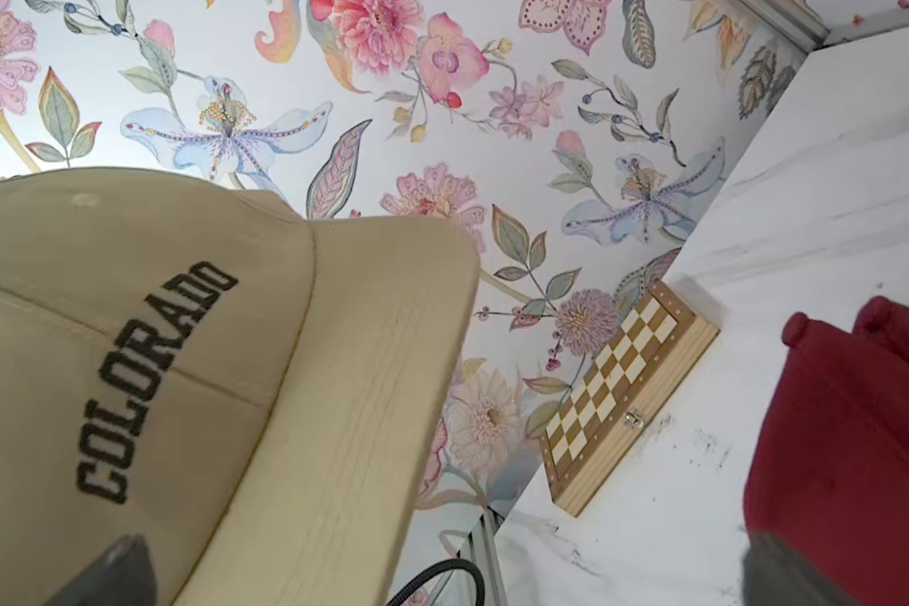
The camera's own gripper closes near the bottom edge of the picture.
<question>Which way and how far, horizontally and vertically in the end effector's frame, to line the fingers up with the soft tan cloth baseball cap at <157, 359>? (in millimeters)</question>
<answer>In the end effector's frame, pointing the fingers straight at the soft tan cloth baseball cap at <157, 359> calls for a shift of 92 millimeters left and 31 millimeters down.</answer>
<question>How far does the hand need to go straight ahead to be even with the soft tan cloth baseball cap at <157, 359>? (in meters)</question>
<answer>In the pointing direction, the distance still to close between the jaws and the soft tan cloth baseball cap at <157, 359> is 0.090 meters.</answer>
